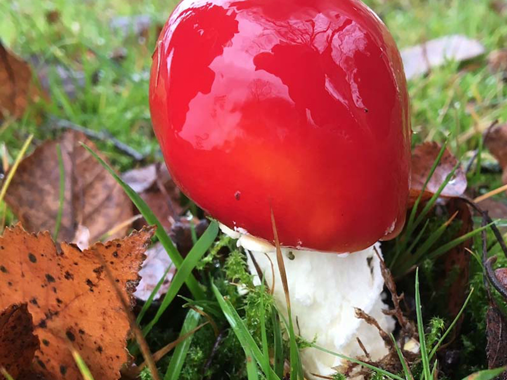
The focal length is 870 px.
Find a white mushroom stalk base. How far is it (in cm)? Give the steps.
Position in the image: (326, 301)
Opposite edges: (226, 227), (380, 358)
Span in the image = sqrt((380 - 226)**2 + (358 - 227)**2) = 202 px
True span ~ 4.7 cm
Depth = focal length * true span / span in the image = 870 * 4.7 / 202 = 20.2 cm
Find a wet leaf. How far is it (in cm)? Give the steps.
Position in the image: (78, 192)
Opposite edges: (17, 172), (132, 215)
Span in the image = sqrt((132 - 17)**2 + (215 - 172)**2) = 123 px
True span ~ 3.5 cm
Depth = focal length * true span / span in the image = 870 * 3.5 / 123 = 24.8 cm
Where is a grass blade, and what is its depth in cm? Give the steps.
Position in the image: (150, 221)
Opposite edges: (84, 144), (202, 294)
Span in the image = sqrt((202 - 84)**2 + (294 - 144)**2) = 191 px
True span ~ 4.4 cm
Depth = focal length * true span / span in the image = 870 * 4.4 / 191 = 20.0 cm
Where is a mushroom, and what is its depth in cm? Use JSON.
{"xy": [290, 140], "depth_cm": 16.9}
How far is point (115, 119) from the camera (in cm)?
30.3
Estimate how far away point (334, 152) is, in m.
0.171
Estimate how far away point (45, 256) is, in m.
0.187
